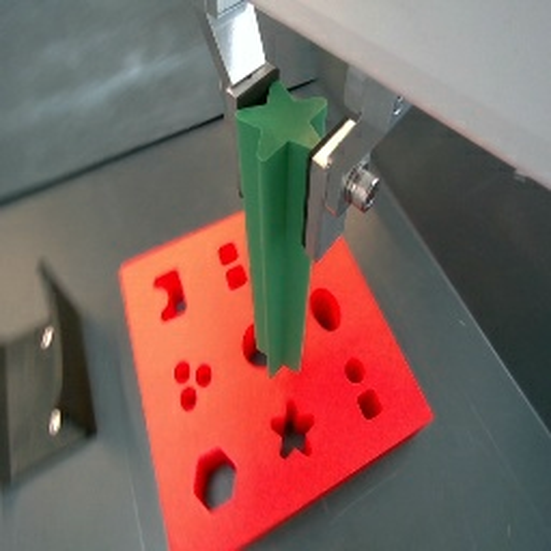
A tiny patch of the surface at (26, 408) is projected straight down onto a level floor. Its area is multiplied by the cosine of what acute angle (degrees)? 1
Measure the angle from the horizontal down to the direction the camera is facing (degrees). 58
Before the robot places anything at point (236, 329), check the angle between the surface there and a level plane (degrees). 2
